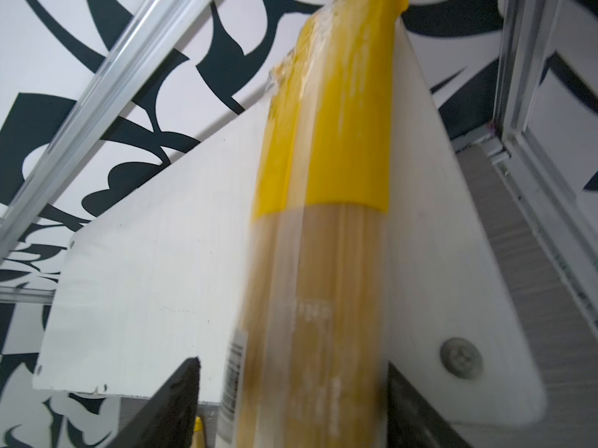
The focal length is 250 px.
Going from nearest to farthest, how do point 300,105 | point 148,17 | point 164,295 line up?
point 300,105 → point 164,295 → point 148,17

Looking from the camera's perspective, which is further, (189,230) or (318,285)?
(189,230)

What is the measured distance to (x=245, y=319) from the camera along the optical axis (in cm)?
10.5

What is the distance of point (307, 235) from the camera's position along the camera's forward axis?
0.102 meters

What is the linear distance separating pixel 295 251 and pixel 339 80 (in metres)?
0.079

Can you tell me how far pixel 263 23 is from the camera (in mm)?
264

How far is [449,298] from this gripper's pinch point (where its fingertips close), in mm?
67

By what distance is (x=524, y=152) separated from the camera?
41.7 cm

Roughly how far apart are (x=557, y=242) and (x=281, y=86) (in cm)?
44.0

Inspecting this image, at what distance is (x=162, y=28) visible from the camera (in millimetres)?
234

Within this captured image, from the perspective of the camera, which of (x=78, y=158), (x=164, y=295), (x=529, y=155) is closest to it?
(x=164, y=295)

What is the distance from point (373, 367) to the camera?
8.5 cm

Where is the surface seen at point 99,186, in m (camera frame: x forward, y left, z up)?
(0.421, 0.346, 0.061)

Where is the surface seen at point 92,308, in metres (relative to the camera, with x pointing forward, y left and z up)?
(0.267, 0.229, -0.088)

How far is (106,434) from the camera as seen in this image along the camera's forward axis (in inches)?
29.97

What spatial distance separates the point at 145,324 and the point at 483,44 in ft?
1.583

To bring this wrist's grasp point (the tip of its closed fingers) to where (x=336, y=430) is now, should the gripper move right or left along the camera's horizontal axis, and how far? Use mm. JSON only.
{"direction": "right", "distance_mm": 17}

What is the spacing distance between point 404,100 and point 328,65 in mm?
41

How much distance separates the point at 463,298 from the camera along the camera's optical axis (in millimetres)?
95

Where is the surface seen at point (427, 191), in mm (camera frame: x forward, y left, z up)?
(111, -55, 13)

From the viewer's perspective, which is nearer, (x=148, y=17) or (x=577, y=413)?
(x=148, y=17)

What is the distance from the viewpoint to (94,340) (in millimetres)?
246

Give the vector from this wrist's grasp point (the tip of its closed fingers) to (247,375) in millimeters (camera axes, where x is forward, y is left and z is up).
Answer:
(0, 14, -2)

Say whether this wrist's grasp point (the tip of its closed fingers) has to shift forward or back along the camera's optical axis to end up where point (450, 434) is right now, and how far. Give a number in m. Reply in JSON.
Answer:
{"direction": "back", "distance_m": 0.032}

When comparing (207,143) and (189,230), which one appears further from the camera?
(207,143)

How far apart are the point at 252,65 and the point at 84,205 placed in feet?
1.331

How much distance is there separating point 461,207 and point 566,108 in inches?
14.25
